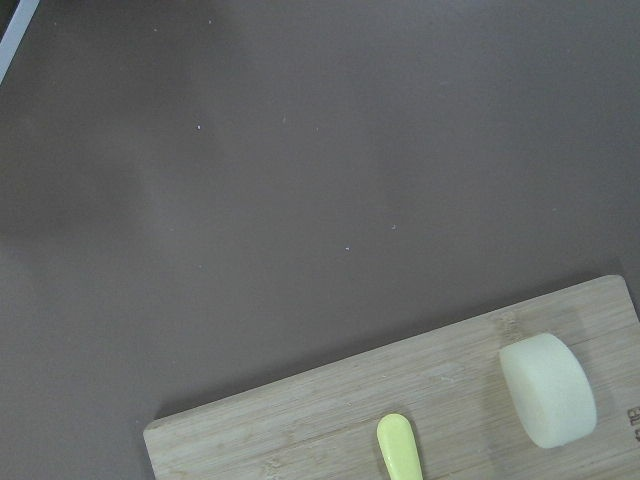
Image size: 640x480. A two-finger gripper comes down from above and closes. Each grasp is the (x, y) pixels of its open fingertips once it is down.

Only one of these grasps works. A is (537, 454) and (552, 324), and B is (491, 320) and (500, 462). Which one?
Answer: A

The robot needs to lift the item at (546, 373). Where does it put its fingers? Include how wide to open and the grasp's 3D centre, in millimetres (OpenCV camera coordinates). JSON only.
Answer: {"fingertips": [[531, 317], [547, 458]], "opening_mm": 87, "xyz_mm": [138, 91, 292]}

